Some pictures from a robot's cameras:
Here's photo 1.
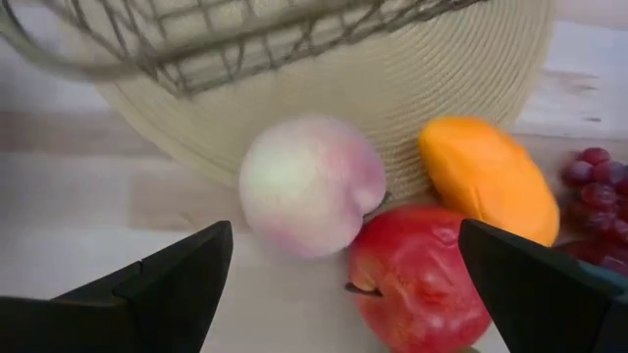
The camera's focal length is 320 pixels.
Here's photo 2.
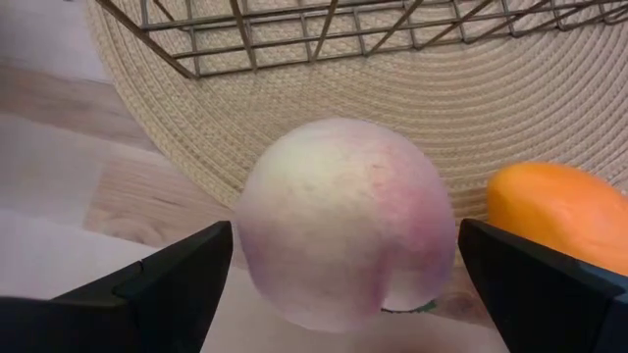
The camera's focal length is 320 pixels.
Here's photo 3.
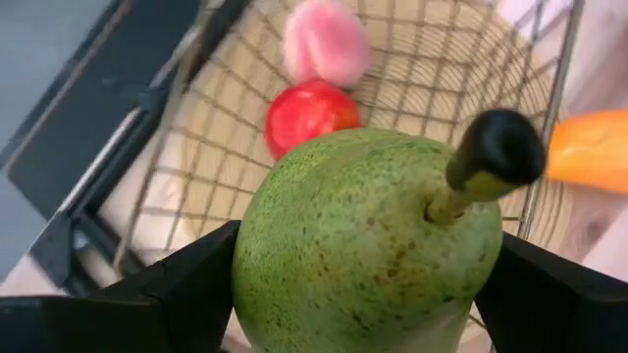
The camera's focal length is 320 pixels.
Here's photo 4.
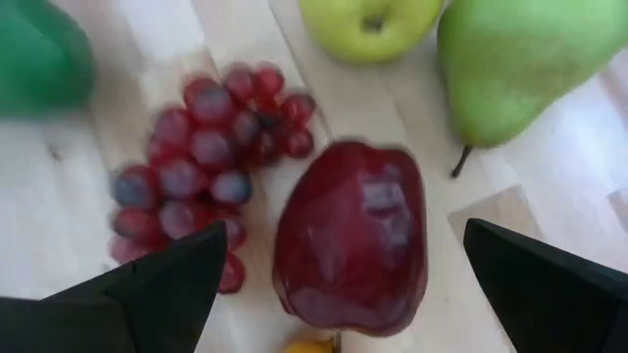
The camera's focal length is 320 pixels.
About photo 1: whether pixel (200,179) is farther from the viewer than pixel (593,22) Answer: Nope.
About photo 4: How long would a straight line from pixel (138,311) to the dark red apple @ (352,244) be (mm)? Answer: Estimated: 71 mm.
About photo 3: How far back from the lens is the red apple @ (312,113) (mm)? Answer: The depth is 251 mm.
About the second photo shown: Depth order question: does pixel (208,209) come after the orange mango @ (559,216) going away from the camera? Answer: Yep.
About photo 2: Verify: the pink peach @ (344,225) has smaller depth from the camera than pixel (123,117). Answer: Yep.
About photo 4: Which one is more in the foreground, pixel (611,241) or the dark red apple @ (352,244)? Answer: The dark red apple @ (352,244) is in front.
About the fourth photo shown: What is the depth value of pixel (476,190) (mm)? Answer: I'd say 179 mm.
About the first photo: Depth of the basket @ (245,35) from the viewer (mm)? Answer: 204 mm, roughly.
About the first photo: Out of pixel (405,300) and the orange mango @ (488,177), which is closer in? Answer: Pixel (405,300) is closer.
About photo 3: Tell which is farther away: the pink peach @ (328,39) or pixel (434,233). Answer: The pink peach @ (328,39), it's more distant.
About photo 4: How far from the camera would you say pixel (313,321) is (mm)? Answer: Around 116 mm.
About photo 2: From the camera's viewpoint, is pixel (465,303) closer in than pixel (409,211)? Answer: Nope.
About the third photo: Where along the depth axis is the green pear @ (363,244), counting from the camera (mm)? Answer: About 66 mm.
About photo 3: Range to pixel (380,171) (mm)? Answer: Pixel (380,171) sits about 69 mm away.
